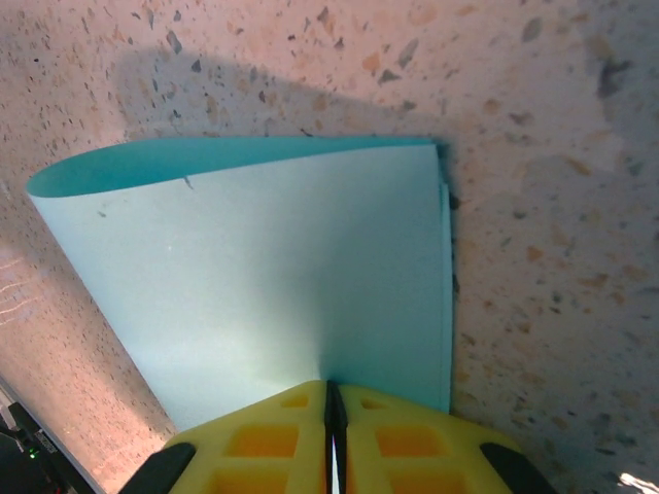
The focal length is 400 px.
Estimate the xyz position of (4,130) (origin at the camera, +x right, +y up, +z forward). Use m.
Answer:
(-0.131, 0.049, 0.160)

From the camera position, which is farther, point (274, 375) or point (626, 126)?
point (274, 375)

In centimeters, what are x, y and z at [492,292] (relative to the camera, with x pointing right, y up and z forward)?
(2.4, -0.6, 6.0)

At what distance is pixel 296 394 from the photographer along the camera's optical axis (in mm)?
81

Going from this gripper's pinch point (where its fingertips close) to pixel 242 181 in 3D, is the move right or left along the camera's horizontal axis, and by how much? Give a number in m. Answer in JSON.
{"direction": "left", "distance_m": 0.019}

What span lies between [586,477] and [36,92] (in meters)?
0.174

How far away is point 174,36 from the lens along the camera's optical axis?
81mm

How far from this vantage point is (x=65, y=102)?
11.9cm

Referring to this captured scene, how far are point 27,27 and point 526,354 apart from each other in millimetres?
153

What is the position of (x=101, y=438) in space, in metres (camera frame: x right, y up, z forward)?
(-0.159, -0.130, 0.276)

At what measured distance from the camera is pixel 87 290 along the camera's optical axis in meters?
0.174

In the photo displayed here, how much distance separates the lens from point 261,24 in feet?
0.220

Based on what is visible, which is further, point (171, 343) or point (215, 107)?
point (171, 343)

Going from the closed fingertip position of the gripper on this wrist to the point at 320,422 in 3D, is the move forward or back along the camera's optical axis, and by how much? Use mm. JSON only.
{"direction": "back", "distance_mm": 24}

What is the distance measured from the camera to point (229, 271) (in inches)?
3.61

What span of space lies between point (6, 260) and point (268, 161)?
0.836ft

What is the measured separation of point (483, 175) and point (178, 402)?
0.131 metres

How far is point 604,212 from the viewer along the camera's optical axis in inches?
1.87

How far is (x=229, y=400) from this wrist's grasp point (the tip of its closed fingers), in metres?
0.045

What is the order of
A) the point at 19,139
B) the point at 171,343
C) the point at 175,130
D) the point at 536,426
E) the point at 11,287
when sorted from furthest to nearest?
1. the point at 11,287
2. the point at 19,139
3. the point at 171,343
4. the point at 175,130
5. the point at 536,426

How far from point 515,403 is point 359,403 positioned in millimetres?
27

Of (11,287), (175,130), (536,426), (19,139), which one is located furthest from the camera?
(11,287)

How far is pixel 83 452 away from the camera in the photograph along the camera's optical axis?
0.342 m

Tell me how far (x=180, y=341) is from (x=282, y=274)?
5.6 centimetres

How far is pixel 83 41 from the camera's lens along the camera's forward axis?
101 millimetres

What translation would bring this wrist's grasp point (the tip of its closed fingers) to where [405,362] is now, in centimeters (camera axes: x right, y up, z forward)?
(1.3, 1.4, -1.7)

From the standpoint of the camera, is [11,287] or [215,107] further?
[11,287]
